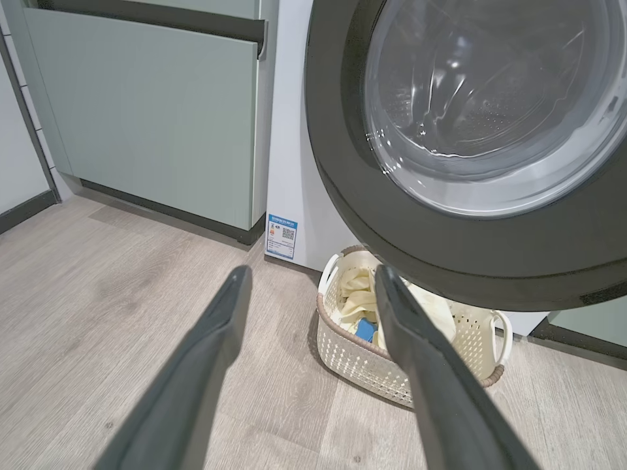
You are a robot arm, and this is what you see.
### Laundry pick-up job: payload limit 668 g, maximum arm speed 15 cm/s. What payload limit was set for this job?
668 g

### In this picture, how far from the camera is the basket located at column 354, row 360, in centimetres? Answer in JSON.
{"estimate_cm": 50.0}

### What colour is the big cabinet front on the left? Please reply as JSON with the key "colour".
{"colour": "pale green"}

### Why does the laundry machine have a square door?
It doesn't; the door is round.

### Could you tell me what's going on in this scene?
A front-loading laundry machine stands next to a cabinet, with its glass door in the upper right of the view. A basket holding some fabric sits on the floor below the door. Two gripper fingers reach in from the bottom of the photo.

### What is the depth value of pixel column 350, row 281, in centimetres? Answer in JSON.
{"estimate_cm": 63.5}

